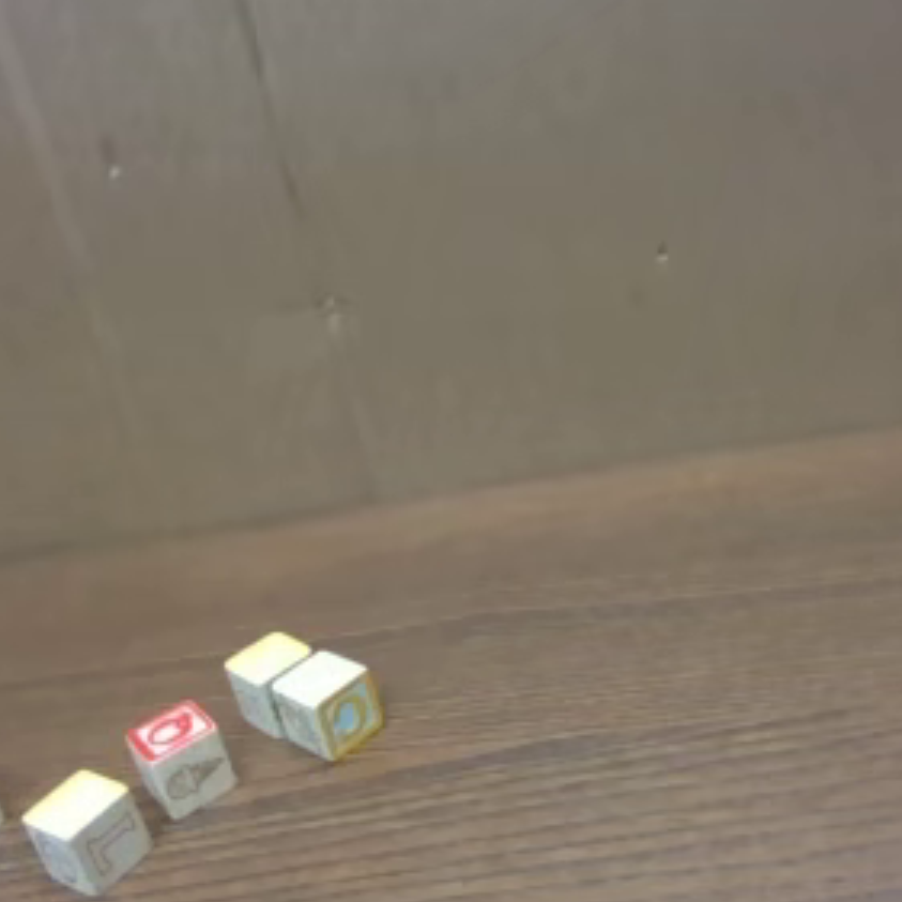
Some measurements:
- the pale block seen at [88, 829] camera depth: 377 mm
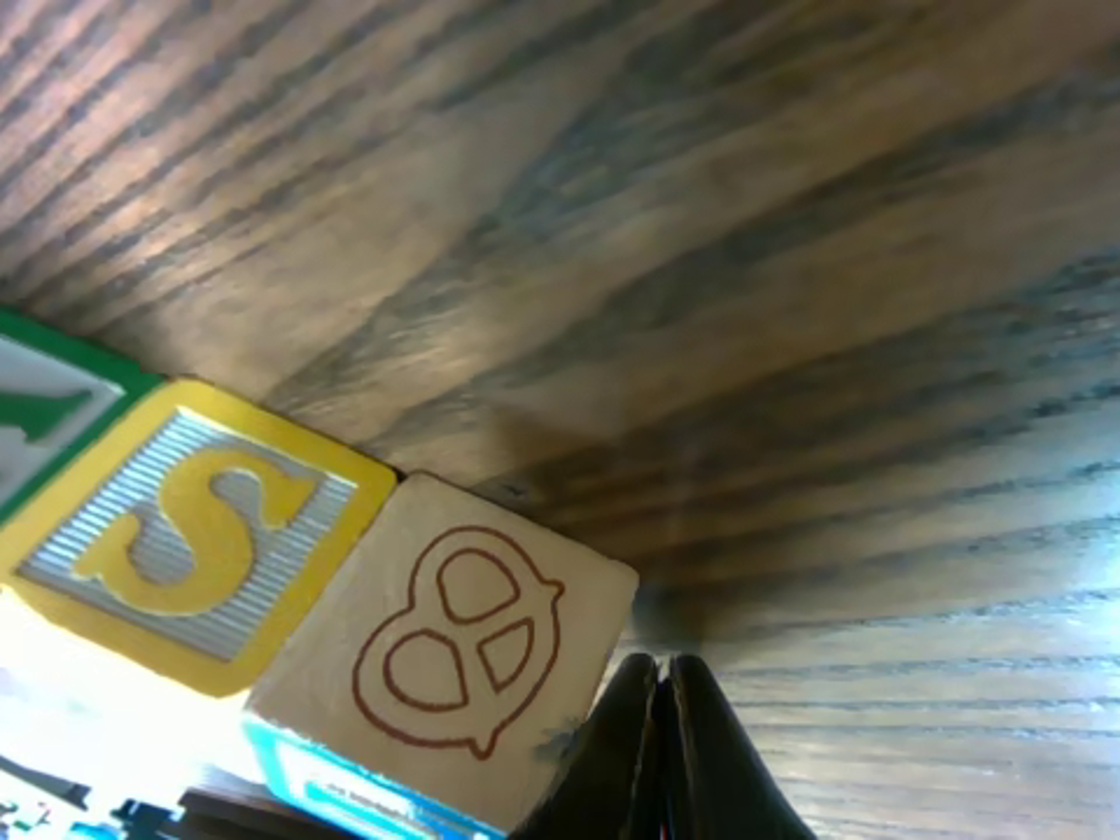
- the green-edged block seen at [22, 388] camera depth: 83 mm
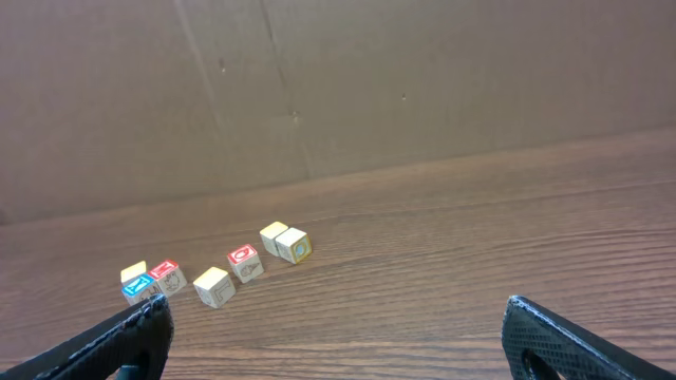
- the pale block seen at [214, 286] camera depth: 377 mm
